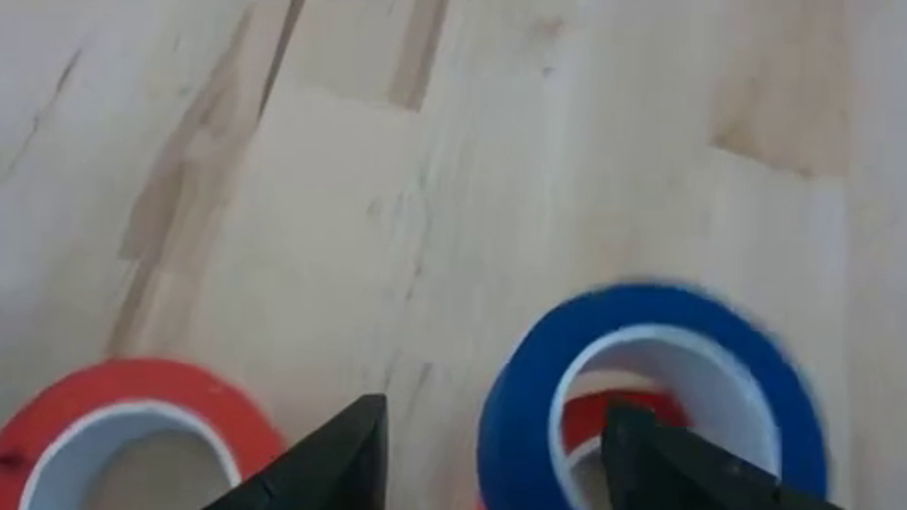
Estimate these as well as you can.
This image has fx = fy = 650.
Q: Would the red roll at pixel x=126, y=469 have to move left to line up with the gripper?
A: no
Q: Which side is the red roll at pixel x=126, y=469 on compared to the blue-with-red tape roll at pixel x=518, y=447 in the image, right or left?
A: left
